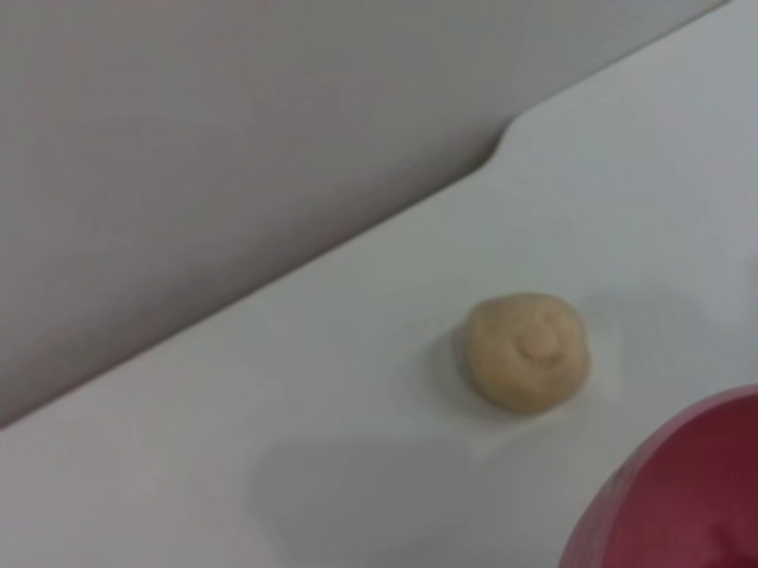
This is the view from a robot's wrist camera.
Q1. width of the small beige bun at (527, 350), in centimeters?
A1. 5.6 cm

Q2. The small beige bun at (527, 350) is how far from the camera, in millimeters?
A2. Roughly 326 mm from the viewpoint.

